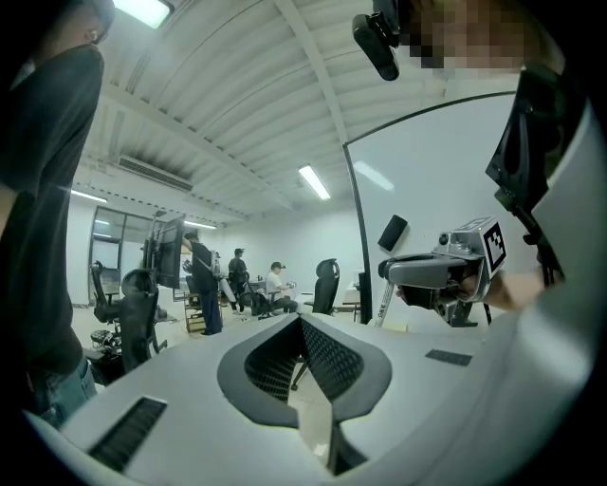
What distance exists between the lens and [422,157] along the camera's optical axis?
14.62 inches

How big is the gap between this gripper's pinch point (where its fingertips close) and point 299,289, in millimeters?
3793

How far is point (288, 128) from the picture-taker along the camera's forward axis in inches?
65.59

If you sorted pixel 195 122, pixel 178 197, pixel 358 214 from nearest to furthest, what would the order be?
pixel 358 214 → pixel 195 122 → pixel 178 197

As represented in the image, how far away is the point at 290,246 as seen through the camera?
3962 mm

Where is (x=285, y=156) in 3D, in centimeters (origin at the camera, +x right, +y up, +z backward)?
(-23.1, 141.7, -221.7)

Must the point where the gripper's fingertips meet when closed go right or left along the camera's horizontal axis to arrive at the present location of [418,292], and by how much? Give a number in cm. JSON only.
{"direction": "right", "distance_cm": 17.9}

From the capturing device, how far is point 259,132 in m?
1.68

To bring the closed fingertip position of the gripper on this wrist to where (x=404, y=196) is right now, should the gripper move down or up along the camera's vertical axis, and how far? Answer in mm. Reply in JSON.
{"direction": "up", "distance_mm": 204}

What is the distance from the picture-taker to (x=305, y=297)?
2.95m

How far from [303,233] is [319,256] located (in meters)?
0.77

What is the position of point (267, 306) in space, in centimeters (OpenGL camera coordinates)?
(-64.1, -134.0, -271.3)

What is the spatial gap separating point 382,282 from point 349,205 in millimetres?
3346

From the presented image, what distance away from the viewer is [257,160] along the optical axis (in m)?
2.27

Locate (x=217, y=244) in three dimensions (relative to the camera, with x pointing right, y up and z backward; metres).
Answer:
(-2.778, -0.153, -4.481)

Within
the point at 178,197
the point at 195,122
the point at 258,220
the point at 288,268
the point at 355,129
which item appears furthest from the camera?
the point at 258,220

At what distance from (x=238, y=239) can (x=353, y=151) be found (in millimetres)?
4809

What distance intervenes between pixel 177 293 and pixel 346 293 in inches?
196.22

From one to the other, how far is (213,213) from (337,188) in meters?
3.56

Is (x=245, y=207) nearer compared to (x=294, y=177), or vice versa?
(x=294, y=177)

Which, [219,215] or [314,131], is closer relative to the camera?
[314,131]

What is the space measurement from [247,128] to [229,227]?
3987 mm

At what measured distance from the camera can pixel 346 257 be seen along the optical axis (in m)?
3.32

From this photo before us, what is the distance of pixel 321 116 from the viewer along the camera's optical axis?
4.878 ft

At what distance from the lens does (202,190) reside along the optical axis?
9.509 feet

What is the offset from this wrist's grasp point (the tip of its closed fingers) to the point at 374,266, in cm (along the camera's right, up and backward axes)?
(25.4, -3.9, -35.7)

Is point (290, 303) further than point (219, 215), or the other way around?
point (219, 215)
